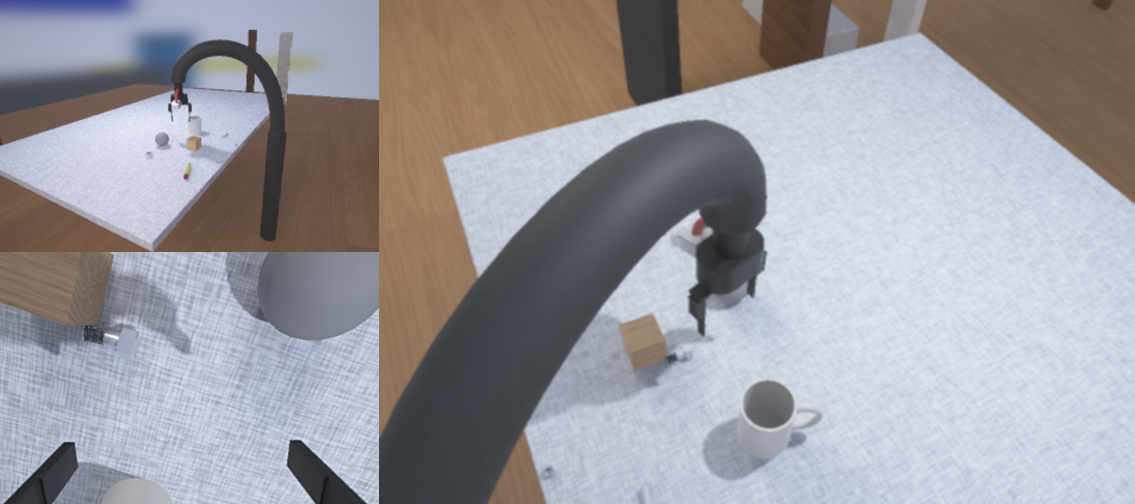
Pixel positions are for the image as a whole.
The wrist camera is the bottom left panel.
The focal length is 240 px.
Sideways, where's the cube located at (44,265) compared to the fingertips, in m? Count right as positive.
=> -0.072
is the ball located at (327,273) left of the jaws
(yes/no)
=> No
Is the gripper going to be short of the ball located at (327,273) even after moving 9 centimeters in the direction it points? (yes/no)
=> No
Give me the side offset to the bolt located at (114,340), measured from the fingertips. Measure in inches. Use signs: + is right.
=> -1.8
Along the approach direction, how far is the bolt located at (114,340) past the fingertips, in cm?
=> 8.7
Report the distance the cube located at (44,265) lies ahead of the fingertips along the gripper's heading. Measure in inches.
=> 2.1
